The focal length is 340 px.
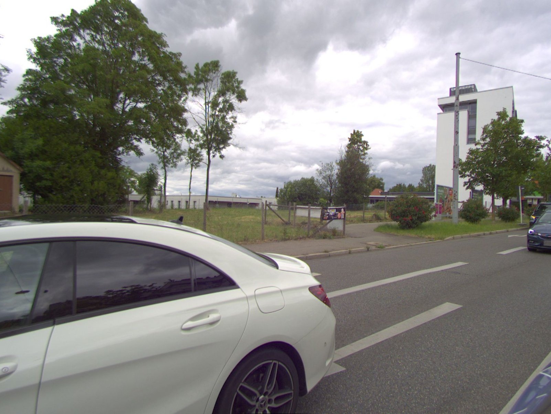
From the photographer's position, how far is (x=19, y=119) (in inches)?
814

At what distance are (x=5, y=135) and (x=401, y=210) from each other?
75.2 feet

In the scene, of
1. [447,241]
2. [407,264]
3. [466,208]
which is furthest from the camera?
[466,208]

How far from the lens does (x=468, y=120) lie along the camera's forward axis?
70.5 meters

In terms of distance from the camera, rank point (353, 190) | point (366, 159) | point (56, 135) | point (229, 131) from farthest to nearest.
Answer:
point (366, 159) > point (353, 190) > point (229, 131) > point (56, 135)

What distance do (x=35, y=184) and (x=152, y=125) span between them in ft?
25.1

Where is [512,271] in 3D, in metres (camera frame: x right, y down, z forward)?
(5.43, 1.42, 7.83)

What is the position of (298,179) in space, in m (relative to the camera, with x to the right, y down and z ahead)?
(3.81, -4.28, 56.17)

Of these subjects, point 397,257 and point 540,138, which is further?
point 540,138

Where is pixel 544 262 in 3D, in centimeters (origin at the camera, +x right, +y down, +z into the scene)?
(711, 142, 903)

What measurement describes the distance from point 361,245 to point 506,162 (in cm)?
2098

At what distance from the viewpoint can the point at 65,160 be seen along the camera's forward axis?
21.1 meters

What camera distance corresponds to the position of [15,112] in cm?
2135

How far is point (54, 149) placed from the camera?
67.3 ft

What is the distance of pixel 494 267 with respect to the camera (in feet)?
27.0

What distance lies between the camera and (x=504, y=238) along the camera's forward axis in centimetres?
1575

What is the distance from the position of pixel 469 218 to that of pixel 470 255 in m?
15.5

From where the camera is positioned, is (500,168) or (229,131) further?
(229,131)

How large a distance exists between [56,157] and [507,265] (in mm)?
23112

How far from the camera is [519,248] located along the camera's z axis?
39.5 ft

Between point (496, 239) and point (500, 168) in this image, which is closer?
point (496, 239)

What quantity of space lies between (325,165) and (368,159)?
1053cm

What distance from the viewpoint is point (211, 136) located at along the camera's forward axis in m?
33.2
